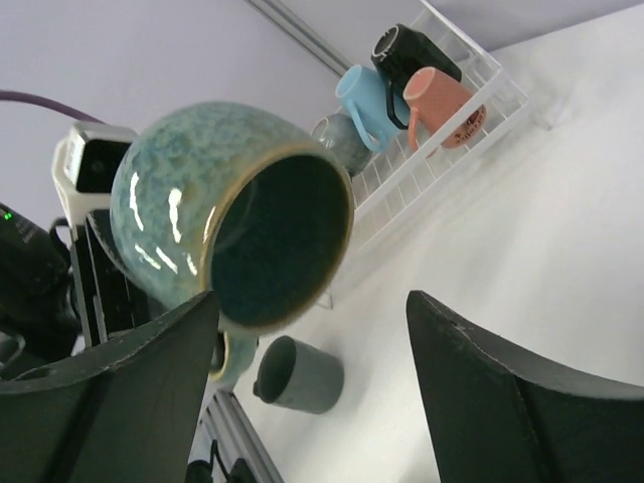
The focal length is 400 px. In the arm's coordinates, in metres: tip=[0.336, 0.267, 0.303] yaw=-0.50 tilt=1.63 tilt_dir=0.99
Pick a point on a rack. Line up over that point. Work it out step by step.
Rack: at (396, 175)
Where the gripper would land: (613, 457)
Error right in the picture ≈ -0.049 m
Error up in the picture ≈ 0.298 m
Picture right, in the arm's axes = (cos(yaw), sin(yaw)) = (cos(-0.50), sin(-0.50)) = (0.878, -0.479)
Picture up, in the arm's axes = (-sin(yaw), cos(yaw)) = (0.479, 0.878)
Move = error right × picture right + error up × picture up = -0.049 × (0.878, -0.479) + 0.298 × (0.479, 0.878) = (0.100, 0.285) m
Goal = tip + move = (0.336, 0.267) + (0.100, 0.285) = (0.436, 0.552) m
Length of the move = √(0.100² + 0.285²) = 0.302 m
Lined up before moving (within 0.02 m)? 0.302 ≥ 0.02, so no
